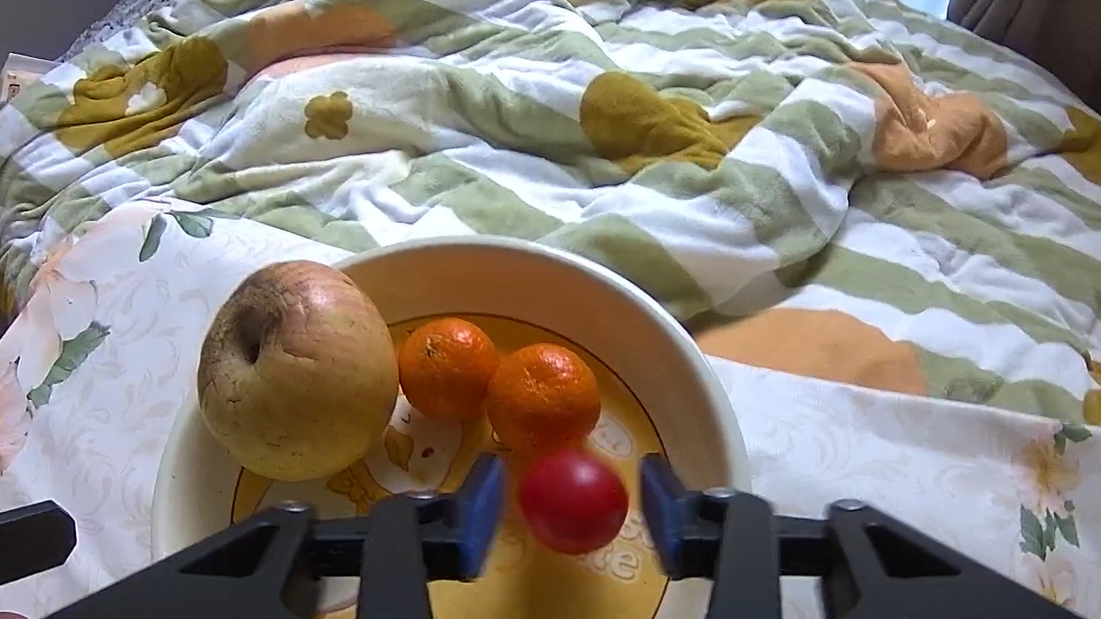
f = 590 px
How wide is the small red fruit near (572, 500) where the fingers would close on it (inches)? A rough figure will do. 1 inch
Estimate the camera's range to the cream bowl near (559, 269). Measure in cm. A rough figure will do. 21 centimetres
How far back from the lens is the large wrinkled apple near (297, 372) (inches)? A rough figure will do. 6 inches
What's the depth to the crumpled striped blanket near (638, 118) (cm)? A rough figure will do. 55 centimetres
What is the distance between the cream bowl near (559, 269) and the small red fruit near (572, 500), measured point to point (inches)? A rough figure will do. 4 inches
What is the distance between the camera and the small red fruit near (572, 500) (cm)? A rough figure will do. 15 centimetres
